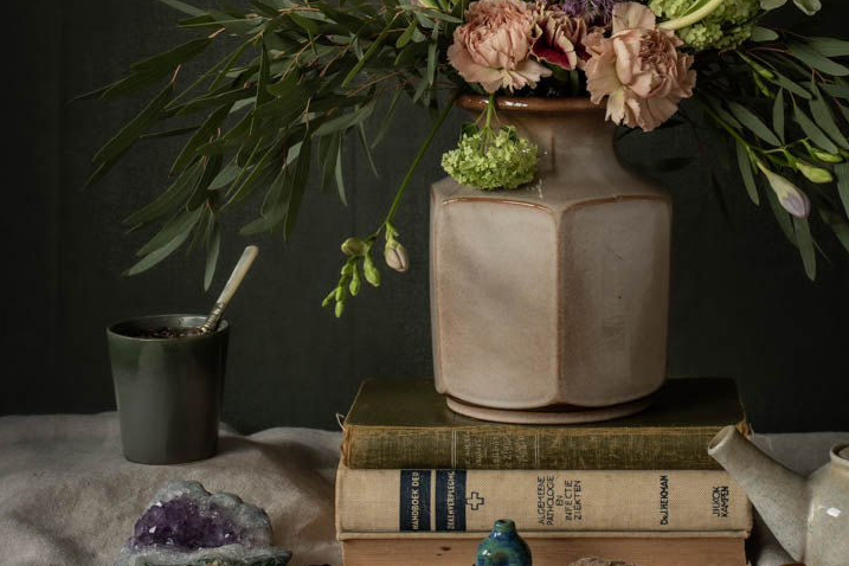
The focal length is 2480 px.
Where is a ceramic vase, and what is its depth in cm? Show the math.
Position in the image: (551, 278)
Edges: (540, 420), (568, 97)
Size in the image = sqrt((568 - 540)**2 + (420 - 97)**2) = 324 px
Real size ~ 19.2 cm
Depth = focal length * real size / size in the image = 2480 * 19.2 / 324 = 147.0 cm
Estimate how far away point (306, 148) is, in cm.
146.6
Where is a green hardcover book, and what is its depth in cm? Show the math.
Position in the image: (550, 446)
Edges: (346, 432), (741, 418)
Size in the image = sqrt((741 - 346)**2 + (432 - 418)**2) = 395 px
Real size ~ 23.2 cm
Depth = focal length * real size / size in the image = 2480 * 23.2 / 395 = 145.7 cm
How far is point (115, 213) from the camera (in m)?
1.76
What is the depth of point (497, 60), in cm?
143.6
